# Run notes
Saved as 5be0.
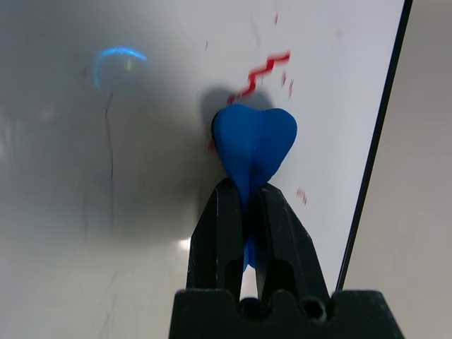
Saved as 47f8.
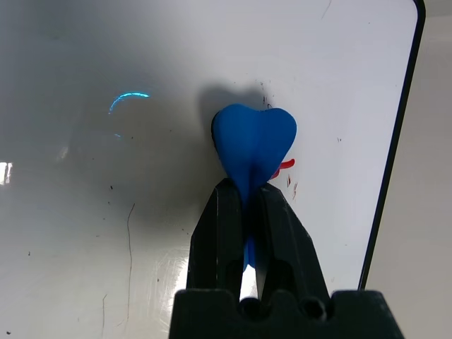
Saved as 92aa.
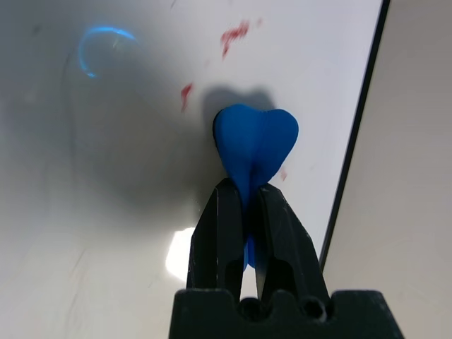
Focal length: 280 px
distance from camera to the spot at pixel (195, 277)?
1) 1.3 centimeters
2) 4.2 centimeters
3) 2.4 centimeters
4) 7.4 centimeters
4)
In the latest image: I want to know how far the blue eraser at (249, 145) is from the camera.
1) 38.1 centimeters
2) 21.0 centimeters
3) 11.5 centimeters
3)
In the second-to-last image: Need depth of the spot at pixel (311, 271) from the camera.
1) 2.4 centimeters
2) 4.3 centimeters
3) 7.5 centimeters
3)
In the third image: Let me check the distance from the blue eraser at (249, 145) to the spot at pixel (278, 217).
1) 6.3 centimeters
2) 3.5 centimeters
2)
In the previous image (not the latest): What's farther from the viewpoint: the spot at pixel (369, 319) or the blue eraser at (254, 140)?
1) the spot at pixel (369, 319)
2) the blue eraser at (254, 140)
2)
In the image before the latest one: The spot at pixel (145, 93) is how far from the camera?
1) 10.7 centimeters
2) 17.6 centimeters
1)
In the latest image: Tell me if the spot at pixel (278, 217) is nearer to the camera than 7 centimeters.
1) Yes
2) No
2)
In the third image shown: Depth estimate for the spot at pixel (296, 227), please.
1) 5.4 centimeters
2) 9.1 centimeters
2)
